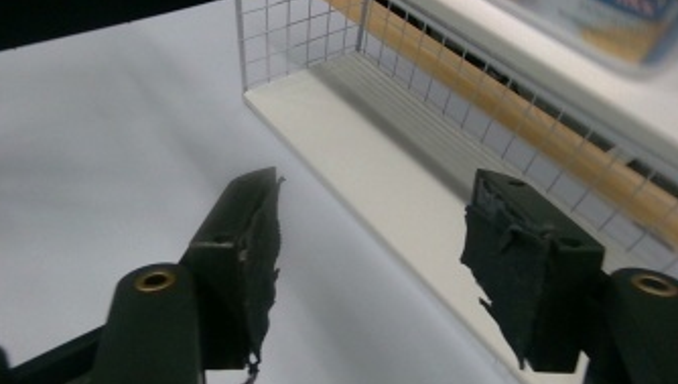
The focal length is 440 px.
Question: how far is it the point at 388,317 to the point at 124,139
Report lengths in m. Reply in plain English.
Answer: The point at 388,317 and the point at 124,139 are 0.285 m apart.

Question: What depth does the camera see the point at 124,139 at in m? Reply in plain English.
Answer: The point at 124,139 appears at a camera distance of 0.402 m.

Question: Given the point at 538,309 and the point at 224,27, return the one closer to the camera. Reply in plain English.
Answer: Weighing the point at 538,309 against the point at 224,27 for camera distance, the nearer is the point at 538,309.

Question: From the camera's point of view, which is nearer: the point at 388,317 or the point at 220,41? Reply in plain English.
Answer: The point at 388,317 and the point at 220,41 differ in depth, and the closer of them is the point at 388,317.

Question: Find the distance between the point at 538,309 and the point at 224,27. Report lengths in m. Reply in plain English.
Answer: The distance of the point at 538,309 from the point at 224,27 is about 0.548 m.

